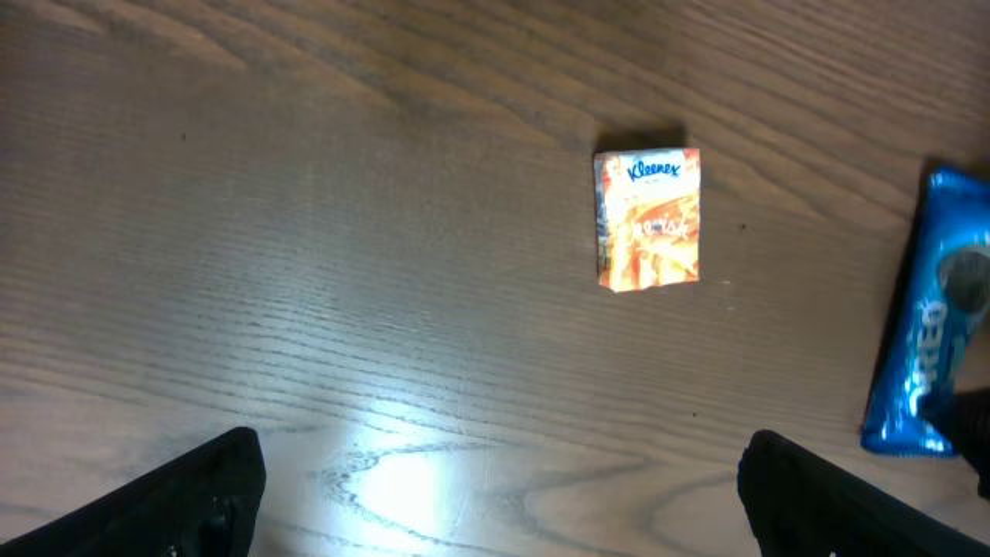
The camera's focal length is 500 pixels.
Prompt: Compute the lateral displacement of the blue wrapper near (947, 293) from the center of the fingertips. Report lengths in cm.
Response: right by 29.8

Prompt: Compute the lateral displacement of the orange packet near (647, 180) from the center of the fingertips. Report lengths in cm.
Response: right by 7.8

Prompt: how far forward along the gripper's axis is the blue wrapper near (947, 293) relative to the finger tips
Report lengths in cm. Number only.
Response: 22.2

